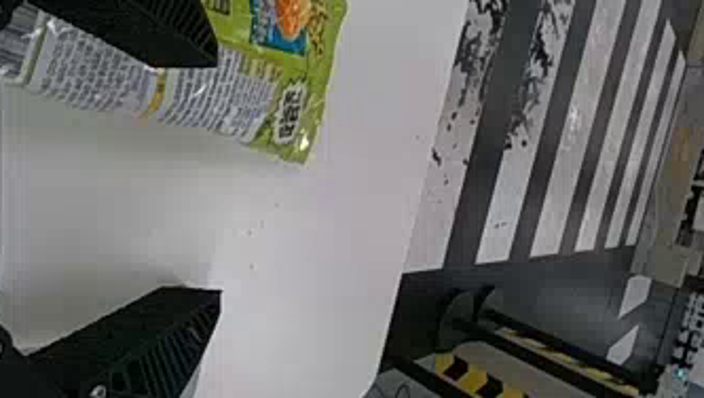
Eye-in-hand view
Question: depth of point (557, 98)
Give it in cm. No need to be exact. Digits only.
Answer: 260

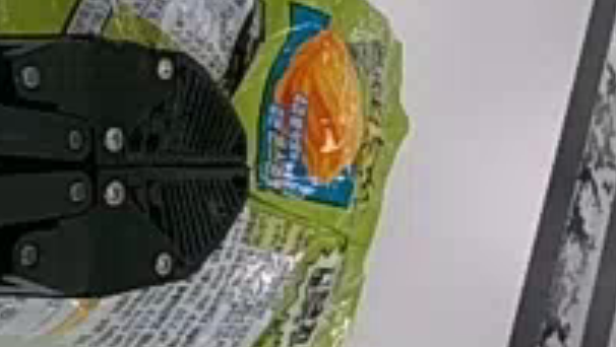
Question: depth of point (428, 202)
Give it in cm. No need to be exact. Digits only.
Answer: 39

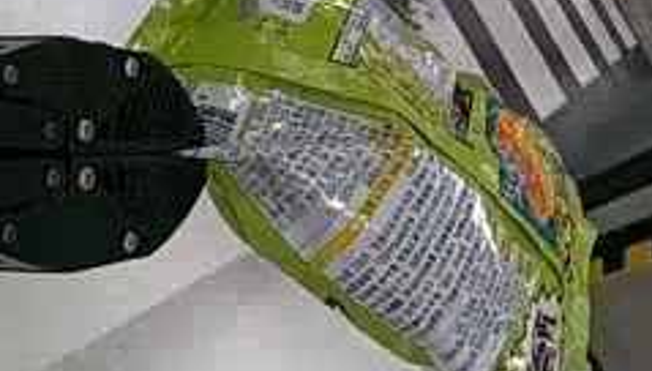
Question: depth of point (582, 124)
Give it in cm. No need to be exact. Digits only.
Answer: 334

